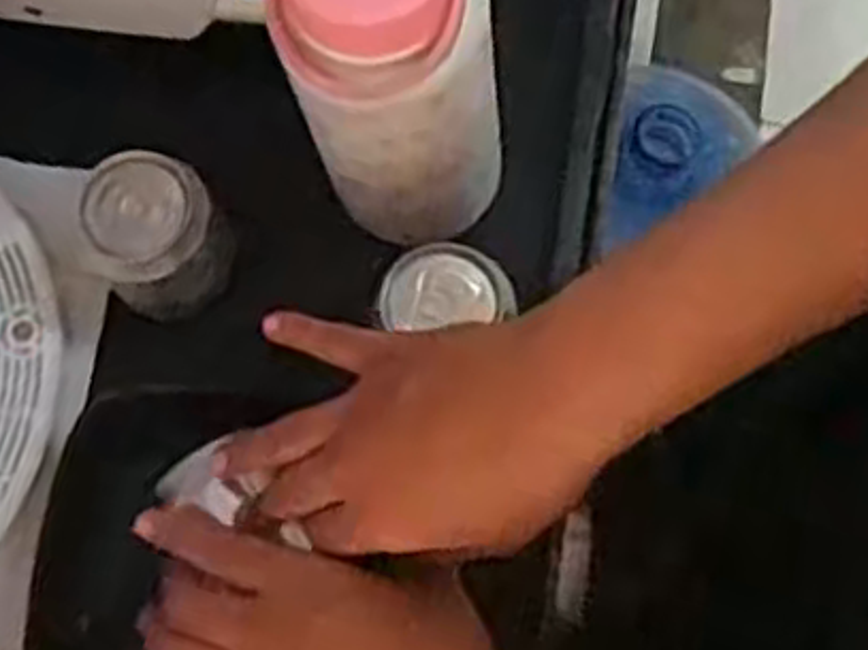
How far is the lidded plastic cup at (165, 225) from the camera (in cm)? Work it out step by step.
Opposite edges: (155, 152), (155, 319)
Real span: about 8.2 cm
Span in pixels = 319 - 152 = 167 px
Focal length: about 1310 px
Distance = focal length * real span / span in pixels = 1310 * 8.2 / 167 = 64.3 cm
